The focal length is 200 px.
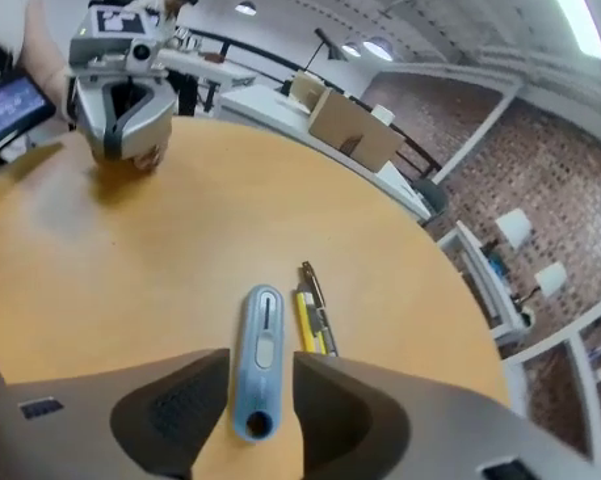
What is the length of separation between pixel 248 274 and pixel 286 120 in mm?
538

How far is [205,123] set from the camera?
342 mm

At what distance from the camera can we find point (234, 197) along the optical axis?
244 millimetres

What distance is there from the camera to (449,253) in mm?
1937

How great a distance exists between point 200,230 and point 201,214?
24mm

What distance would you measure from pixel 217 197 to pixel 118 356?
0.20 metres

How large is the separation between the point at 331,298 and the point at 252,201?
6.25 inches

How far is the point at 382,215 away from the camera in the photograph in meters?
0.46

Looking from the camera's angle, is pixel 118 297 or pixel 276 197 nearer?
pixel 118 297

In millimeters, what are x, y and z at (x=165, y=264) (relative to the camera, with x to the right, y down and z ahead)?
(-115, 20, 144)

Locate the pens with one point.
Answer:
[312,286]

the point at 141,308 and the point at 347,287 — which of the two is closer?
the point at 141,308

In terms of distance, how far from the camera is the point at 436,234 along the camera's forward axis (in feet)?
7.13

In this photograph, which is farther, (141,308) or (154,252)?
(154,252)

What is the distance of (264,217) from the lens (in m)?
0.25

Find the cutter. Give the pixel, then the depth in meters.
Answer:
[261,336], 0.137 meters

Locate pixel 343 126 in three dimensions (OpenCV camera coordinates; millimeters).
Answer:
(122, -304, 500)

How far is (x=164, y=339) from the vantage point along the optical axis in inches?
4.30

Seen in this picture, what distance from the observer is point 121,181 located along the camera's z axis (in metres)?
0.17
